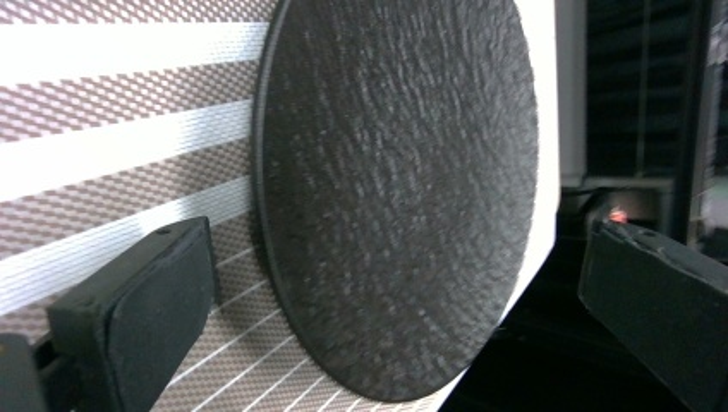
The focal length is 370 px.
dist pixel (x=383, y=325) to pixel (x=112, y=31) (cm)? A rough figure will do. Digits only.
13
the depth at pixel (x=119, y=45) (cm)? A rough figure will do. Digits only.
9
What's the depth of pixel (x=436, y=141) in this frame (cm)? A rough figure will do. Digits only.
18
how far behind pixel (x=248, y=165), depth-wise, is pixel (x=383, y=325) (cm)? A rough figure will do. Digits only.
3
